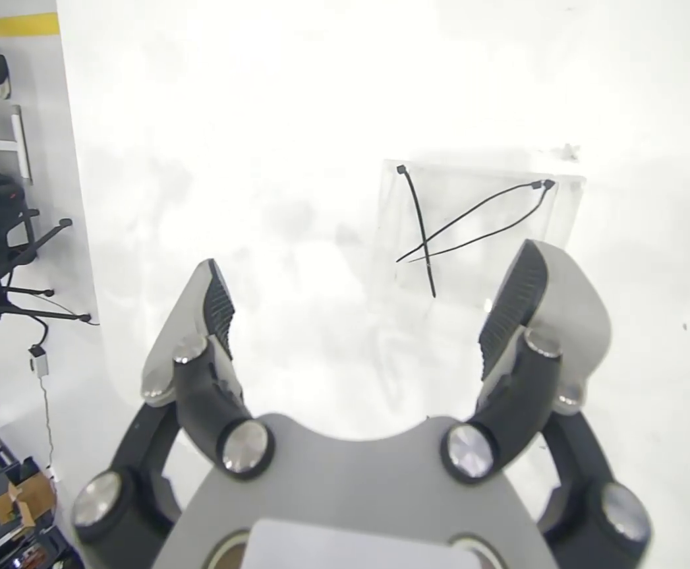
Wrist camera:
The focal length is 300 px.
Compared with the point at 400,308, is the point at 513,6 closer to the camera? Yes.
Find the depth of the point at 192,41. 9.2 in.
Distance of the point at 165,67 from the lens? 10.0 in.
